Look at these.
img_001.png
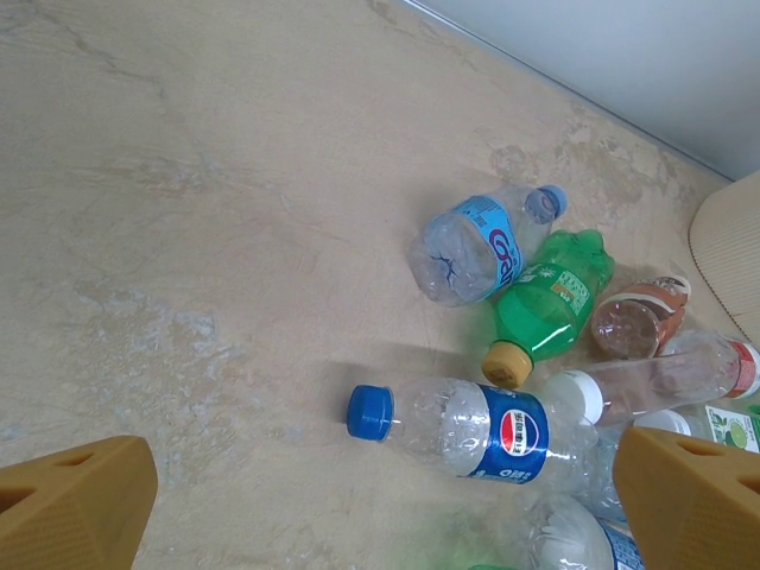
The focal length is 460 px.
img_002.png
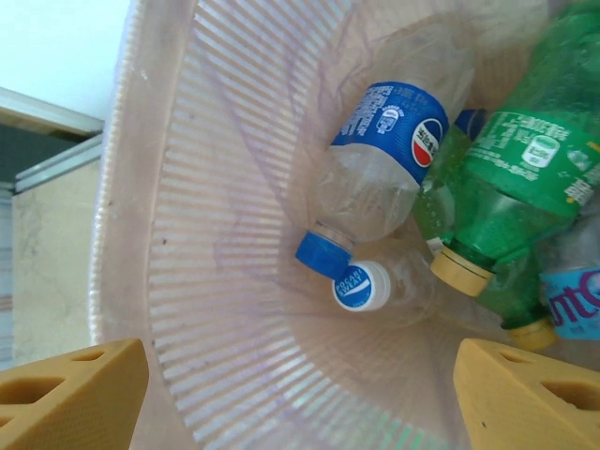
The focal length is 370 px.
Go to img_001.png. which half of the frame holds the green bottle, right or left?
right
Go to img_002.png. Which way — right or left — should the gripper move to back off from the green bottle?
left
